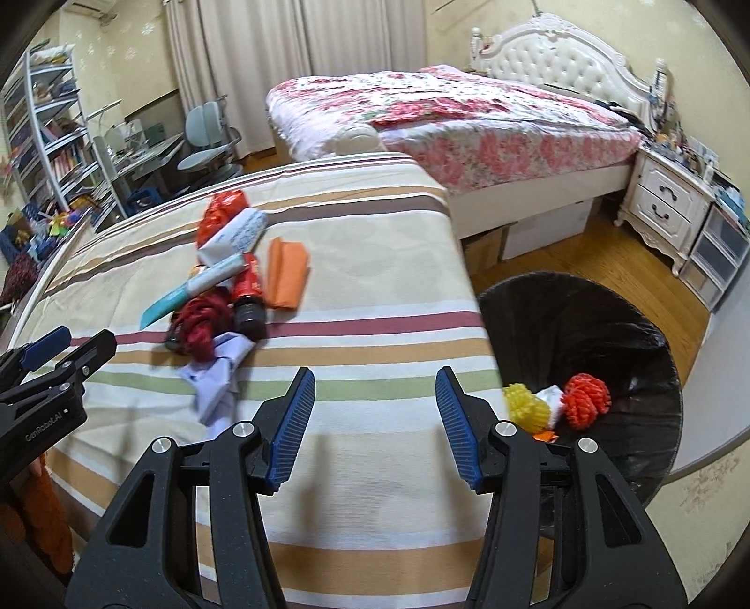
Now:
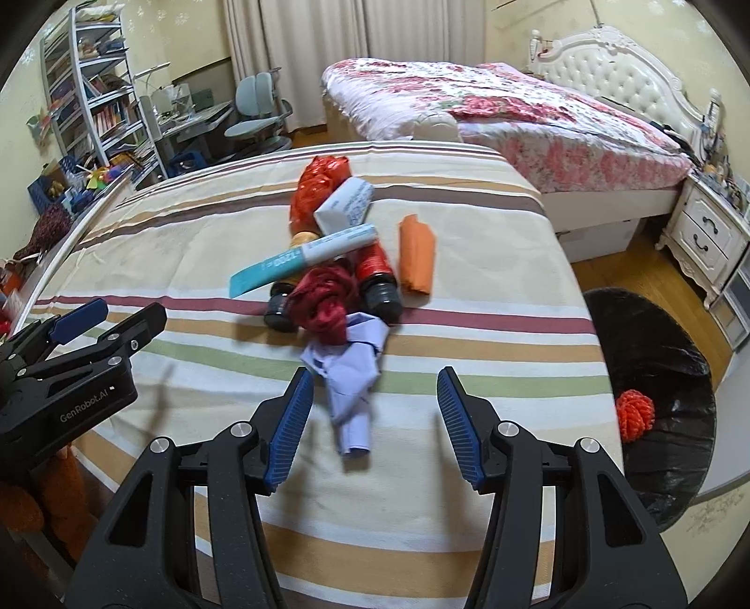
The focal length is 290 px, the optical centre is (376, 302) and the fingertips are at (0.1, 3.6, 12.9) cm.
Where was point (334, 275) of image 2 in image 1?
[207, 302]
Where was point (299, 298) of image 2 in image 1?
[181, 325]
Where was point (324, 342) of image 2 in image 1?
[197, 360]
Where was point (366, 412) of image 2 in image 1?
[229, 417]
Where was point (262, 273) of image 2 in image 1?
[160, 307]
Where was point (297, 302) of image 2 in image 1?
[180, 329]
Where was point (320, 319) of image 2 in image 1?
[189, 341]
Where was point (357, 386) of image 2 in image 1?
[212, 394]
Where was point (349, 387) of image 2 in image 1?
[208, 396]
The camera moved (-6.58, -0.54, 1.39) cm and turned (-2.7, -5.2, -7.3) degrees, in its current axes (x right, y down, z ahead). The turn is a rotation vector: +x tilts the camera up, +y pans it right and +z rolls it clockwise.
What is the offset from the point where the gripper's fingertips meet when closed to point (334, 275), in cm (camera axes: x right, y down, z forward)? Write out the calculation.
In image 1: (207, 302)
Lens distortion: too large to triangulate
Estimated depth ≈ 15.4 cm
Right of the camera = (x - centre x) × depth / focal length = (334 - 376) × 15.4 / 290 = -2.2 cm
Down from the camera = (y - centre y) × depth / focal length = (275 - 302) × 15.4 / 290 = -1.4 cm
Offset = (right, down, depth) - fingertips = (-2.2, -1.4, 15.4) - (0.1, 3.6, 12.9) = (-2.3, -5.0, 2.5) cm
Between the fingers? no
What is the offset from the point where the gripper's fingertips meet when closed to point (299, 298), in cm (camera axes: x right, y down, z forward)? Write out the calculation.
In image 1: (181, 325)
Lens distortion: too large to triangulate
Estimated depth ≈ 14.2 cm
Right of the camera = (x - centre x) × depth / focal length = (299 - 376) × 14.2 / 290 = -3.8 cm
Down from the camera = (y - centre y) × depth / focal length = (298 - 302) × 14.2 / 290 = -0.2 cm
Offset = (right, down, depth) - fingertips = (-3.8, -0.2, 14.2) - (0.1, 3.6, 12.9) = (-3.9, -3.8, 1.3) cm
Between the fingers? no
